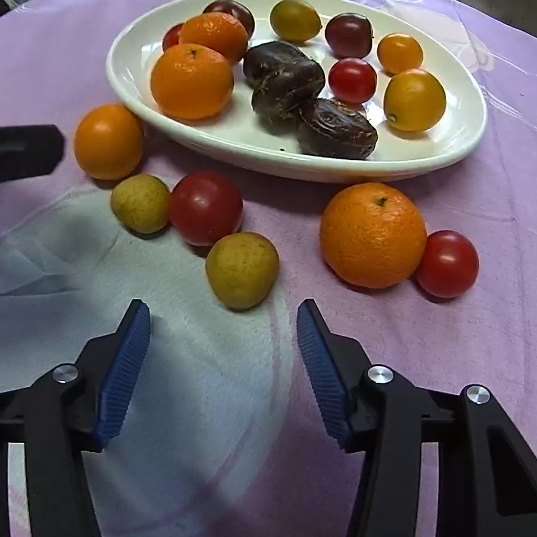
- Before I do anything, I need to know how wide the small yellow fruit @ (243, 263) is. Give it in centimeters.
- 2.7 centimeters
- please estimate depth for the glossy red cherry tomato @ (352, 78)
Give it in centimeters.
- 18.6 centimeters
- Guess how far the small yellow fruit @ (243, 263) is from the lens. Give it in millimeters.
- 120 millimeters
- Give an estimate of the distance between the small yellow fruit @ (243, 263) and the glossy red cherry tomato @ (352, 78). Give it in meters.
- 0.139 meters
